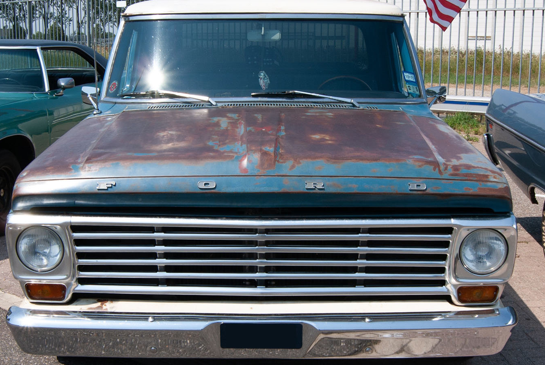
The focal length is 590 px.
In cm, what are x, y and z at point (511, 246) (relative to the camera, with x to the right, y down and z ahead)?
(98, 26, 246)

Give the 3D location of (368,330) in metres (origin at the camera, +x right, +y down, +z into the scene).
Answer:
(0.39, 0.60, 2.40)

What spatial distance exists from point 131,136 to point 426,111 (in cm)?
174

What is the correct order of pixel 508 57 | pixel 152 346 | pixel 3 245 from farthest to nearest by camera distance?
pixel 508 57, pixel 3 245, pixel 152 346

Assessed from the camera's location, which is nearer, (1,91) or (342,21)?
(342,21)

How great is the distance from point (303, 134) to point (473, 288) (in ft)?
3.44

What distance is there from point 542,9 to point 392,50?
7.88 m

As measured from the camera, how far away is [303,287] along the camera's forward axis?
2496 millimetres

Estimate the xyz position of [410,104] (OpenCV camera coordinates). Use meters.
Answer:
(0.84, -0.47, 3.62)

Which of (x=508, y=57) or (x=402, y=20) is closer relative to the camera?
(x=402, y=20)

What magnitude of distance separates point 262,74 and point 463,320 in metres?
1.93

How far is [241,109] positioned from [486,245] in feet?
4.89

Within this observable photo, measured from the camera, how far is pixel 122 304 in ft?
8.19

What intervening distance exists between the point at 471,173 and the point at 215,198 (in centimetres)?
108

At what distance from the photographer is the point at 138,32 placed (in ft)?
12.4

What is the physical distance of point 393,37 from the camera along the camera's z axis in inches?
151

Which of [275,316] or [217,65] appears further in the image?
[217,65]

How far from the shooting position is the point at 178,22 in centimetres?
375

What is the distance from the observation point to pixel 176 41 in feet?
12.2

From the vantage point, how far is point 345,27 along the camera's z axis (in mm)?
3779

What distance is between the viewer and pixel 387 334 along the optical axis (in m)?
2.41

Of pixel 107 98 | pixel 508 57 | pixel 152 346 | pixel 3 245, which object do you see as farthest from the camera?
pixel 508 57

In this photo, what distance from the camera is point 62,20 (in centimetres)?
1434
